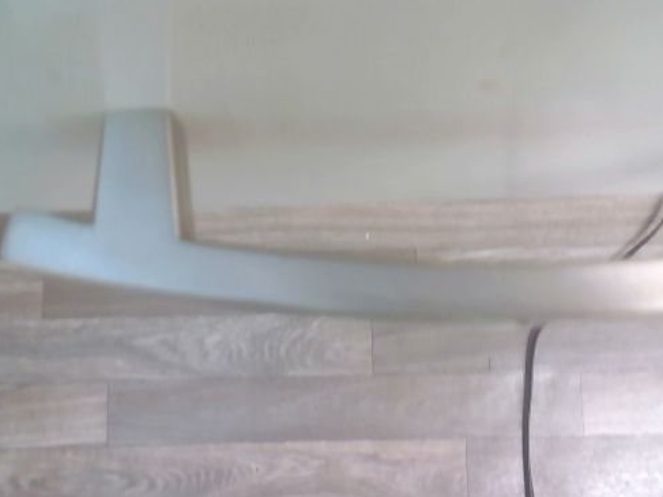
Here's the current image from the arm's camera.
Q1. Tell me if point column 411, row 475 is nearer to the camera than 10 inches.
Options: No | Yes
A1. No

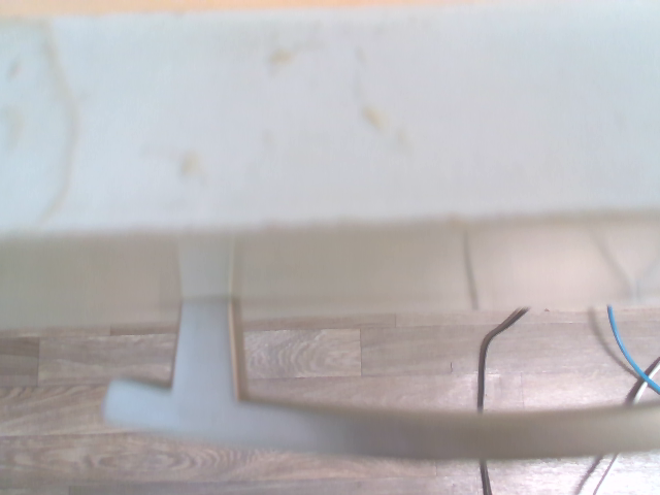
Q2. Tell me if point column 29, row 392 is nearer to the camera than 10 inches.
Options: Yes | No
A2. No

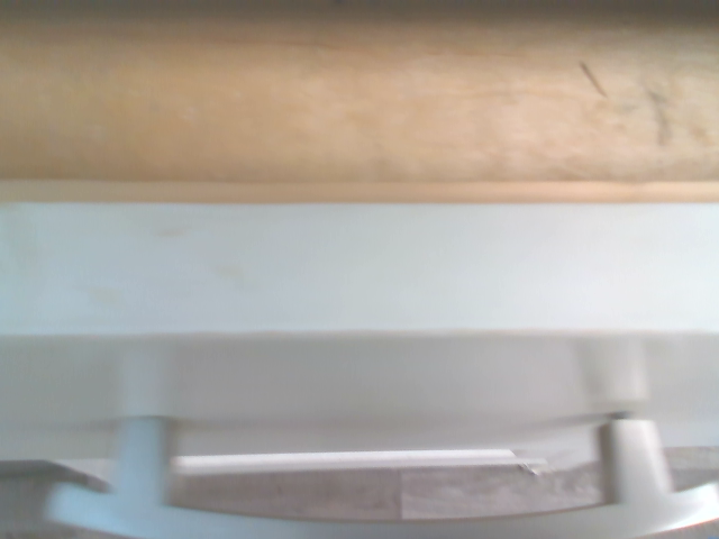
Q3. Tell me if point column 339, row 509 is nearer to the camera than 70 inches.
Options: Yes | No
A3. Yes

